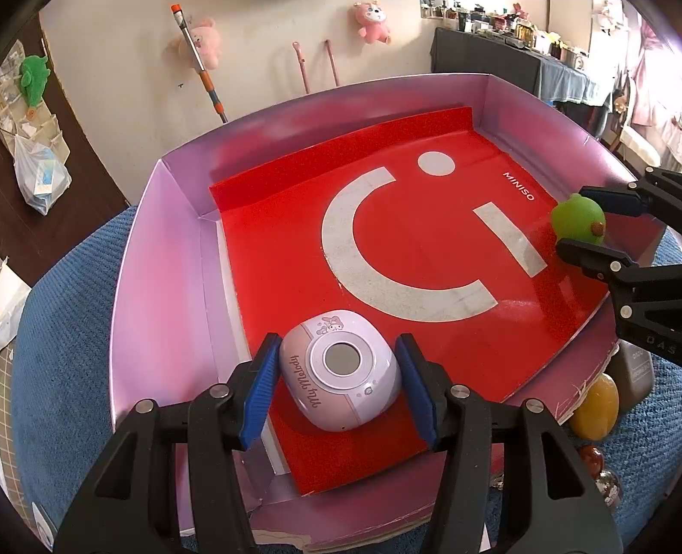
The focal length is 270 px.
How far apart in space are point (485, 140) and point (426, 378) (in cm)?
23.8

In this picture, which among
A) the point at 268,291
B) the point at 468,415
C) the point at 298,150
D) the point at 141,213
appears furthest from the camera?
the point at 298,150

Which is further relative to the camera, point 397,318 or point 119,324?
point 397,318

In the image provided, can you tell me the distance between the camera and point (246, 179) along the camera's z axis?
0.586 feet

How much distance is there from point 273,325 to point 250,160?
0.123 meters

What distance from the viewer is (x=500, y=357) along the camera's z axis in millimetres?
114

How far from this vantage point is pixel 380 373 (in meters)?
0.096

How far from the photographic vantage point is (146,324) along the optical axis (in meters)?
0.091

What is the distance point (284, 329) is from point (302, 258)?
0.154 ft

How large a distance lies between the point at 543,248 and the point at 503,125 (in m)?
0.145

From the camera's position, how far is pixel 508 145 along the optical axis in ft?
0.664

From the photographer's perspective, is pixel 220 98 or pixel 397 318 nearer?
pixel 397 318

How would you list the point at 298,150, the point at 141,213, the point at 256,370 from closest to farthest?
the point at 256,370
the point at 141,213
the point at 298,150

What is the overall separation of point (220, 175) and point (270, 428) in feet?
0.567

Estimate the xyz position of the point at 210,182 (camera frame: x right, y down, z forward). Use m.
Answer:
(-0.100, -0.072, 0.175)

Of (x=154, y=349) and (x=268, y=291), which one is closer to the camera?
(x=154, y=349)

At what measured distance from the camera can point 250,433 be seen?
0.215 feet

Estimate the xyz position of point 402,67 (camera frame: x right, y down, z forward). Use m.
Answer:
(0.323, -1.083, 1.034)

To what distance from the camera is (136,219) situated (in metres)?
0.105

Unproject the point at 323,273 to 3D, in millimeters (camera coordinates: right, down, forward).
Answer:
(-10, -2, 155)

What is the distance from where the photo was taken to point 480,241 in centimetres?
15.4

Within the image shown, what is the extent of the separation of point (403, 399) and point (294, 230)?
0.124 metres

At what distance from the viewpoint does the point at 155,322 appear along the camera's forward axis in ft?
0.321
